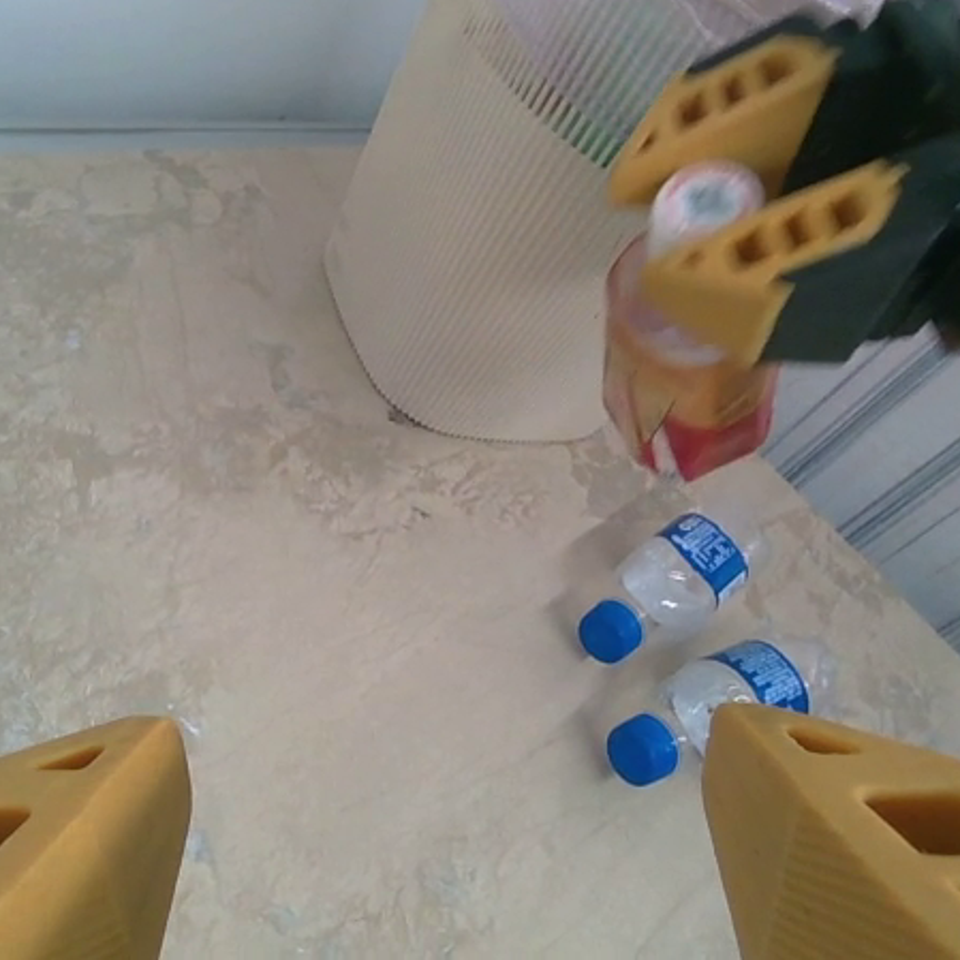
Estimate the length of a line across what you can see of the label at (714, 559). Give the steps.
Actual size ≈ 5.1 cm
Endpoints: (681, 518), (738, 587)
Size in the image = √((738 − 681)² + (587 − 518)²) = 89 px
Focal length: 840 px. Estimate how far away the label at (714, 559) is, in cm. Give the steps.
Depth = focal length × actual size ÷ size in the image = 840 × 5.1 ÷ 89 = 48.1 cm
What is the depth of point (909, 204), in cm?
19.9
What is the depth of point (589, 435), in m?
0.60
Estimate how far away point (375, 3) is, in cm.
74.6
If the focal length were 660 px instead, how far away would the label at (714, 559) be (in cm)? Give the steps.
Depth = focal length × actual size ÷ size in the image = 660 × 5.1 ÷ 89 = 37.8 cm
